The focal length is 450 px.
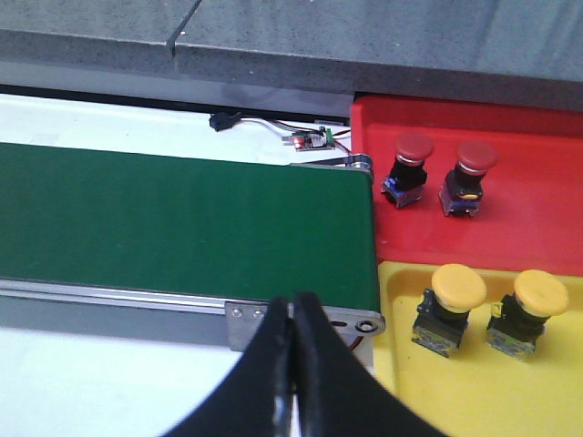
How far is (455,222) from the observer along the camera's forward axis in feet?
1.53

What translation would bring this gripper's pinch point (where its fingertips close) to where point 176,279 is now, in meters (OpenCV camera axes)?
(-0.085, 0.020, 0.210)

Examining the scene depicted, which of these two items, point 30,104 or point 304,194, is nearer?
point 304,194

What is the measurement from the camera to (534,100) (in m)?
0.53

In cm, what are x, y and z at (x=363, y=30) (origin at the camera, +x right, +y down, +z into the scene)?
(9.4, -22.5, 57.2)

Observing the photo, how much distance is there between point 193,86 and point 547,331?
0.47 m

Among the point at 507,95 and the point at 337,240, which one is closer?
the point at 337,240

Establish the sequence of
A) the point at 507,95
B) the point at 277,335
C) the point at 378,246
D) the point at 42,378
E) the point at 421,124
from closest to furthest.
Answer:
the point at 277,335, the point at 42,378, the point at 378,246, the point at 507,95, the point at 421,124

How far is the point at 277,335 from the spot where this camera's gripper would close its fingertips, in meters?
0.03

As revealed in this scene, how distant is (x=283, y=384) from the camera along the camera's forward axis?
75 millimetres

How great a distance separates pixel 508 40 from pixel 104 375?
1.905ft

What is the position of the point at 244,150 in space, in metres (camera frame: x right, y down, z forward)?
(-0.054, -0.070, 0.544)

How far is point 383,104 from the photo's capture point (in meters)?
0.55

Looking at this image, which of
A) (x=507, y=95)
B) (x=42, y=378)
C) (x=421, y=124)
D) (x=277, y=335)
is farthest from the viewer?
(x=421, y=124)

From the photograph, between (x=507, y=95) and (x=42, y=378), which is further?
(x=507, y=95)

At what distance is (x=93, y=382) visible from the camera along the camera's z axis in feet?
1.12

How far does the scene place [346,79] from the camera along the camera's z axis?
0.53 metres

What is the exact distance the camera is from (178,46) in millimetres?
524

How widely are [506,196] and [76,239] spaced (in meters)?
0.43

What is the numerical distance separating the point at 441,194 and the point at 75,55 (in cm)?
45.7

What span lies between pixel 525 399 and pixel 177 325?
0.28 meters

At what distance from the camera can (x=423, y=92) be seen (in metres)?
0.53

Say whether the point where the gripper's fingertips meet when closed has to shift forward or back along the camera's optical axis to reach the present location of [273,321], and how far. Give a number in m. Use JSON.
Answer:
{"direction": "back", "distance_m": 0.020}

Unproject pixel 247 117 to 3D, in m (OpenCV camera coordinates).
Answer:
(-0.054, -0.118, 0.588)

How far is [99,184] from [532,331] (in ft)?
1.22

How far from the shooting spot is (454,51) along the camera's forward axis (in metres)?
0.54

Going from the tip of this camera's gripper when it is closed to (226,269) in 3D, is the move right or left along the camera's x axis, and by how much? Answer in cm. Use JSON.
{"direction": "left", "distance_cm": 5.0}
